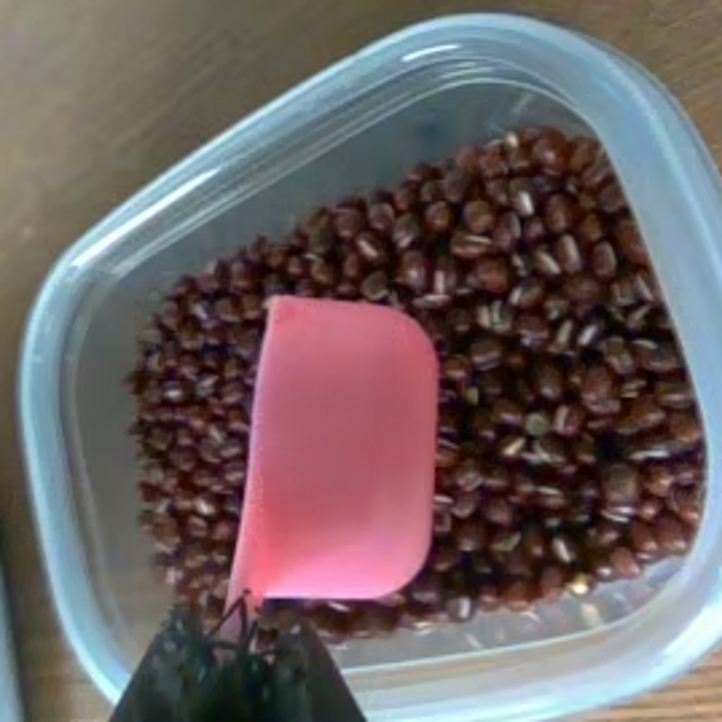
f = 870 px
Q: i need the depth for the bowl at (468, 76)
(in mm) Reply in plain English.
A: In camera coordinates, the bowl at (468, 76) has a depth of 150 millimetres.
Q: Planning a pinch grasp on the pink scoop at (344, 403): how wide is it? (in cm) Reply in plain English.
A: From the image, the width of the pink scoop at (344, 403) is estimated at 2.4 centimetres.
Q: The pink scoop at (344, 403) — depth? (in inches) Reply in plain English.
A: The range from the camera to the pink scoop at (344, 403) is 4.3 inches.
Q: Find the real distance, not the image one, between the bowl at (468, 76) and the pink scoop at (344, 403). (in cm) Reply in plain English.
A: The Euclidean distance from the bowl at (468, 76) to the pink scoop at (344, 403) measures 7.2 centimetres.
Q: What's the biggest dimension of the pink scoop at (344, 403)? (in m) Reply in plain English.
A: Along its longest axis, the pink scoop at (344, 403) measures 0.038 metres.
